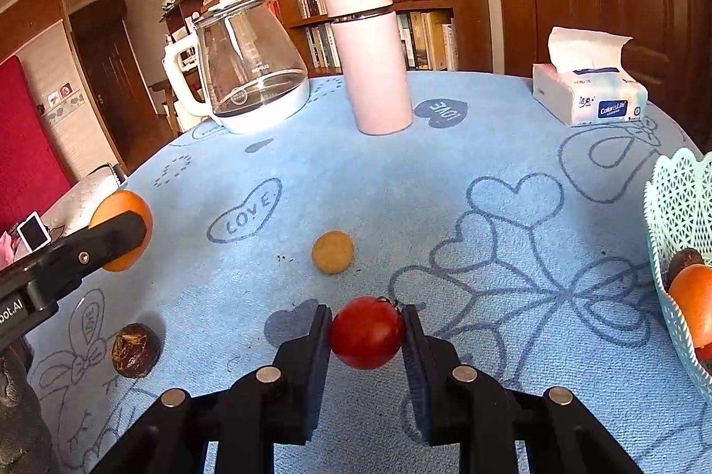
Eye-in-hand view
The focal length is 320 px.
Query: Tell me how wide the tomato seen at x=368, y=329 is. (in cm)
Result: approx. 2.7 cm
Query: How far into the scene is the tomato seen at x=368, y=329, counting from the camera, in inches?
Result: approx. 4.1 in
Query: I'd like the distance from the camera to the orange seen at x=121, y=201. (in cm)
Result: approx. 13.1 cm
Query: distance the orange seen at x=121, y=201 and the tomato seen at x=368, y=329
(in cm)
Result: approx. 14.0 cm
